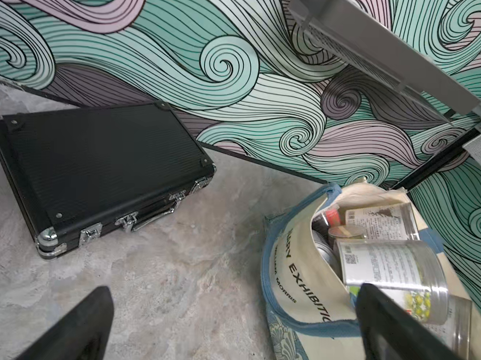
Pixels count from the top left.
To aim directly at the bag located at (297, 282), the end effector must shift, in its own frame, down.
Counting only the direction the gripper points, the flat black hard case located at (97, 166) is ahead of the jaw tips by 10.2 in.
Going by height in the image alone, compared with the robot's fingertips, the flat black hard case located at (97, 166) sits higher.
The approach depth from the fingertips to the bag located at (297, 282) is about 5.4 in.
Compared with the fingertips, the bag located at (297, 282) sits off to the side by 3.1 in to the right.
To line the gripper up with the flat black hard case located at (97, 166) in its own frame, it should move 8.1 in to the left and 3.7 in down.
